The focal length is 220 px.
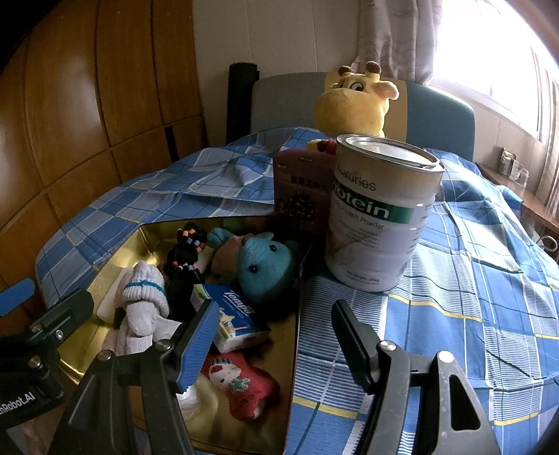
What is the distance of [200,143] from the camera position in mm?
1311

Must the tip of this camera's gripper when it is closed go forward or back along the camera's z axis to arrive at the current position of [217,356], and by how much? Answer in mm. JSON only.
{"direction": "forward", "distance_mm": 31}

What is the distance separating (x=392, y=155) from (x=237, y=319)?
0.213 metres

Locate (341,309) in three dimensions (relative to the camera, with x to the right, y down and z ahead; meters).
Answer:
(0.033, 0.032, 0.100)

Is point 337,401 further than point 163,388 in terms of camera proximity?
Yes

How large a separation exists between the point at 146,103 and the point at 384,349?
4.310 feet

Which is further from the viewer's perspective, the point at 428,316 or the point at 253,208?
the point at 253,208

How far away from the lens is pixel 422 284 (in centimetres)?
24.1

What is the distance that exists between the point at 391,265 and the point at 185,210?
41.4 cm

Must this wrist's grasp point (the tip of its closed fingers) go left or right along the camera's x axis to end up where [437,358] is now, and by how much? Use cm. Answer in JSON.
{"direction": "right", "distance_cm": 6.2}

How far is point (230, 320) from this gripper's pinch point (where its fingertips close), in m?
0.068

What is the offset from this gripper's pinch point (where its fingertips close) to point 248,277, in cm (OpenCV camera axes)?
(-2.8, -0.3, 8.9)

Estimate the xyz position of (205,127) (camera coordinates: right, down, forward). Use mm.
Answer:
(-495, -829, 1316)

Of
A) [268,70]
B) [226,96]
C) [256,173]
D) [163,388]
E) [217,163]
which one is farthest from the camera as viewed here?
[226,96]

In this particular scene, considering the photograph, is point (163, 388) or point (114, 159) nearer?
point (163, 388)

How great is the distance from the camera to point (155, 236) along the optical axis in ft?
1.108

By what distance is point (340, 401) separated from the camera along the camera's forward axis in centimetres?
14.3

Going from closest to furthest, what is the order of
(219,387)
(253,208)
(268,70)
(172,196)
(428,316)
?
(219,387) < (428,316) < (253,208) < (172,196) < (268,70)

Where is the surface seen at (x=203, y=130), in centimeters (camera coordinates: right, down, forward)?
(-50.2, -80.9, 131.2)

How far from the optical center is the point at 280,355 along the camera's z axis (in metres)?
0.193

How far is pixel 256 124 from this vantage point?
95.4 centimetres

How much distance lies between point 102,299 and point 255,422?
0.263 meters

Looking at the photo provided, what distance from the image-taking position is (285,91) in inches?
32.92

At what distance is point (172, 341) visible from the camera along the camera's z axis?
7.6 cm

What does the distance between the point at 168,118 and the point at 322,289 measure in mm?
1287

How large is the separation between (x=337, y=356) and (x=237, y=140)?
88.6 centimetres

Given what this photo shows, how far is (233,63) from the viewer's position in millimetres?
894
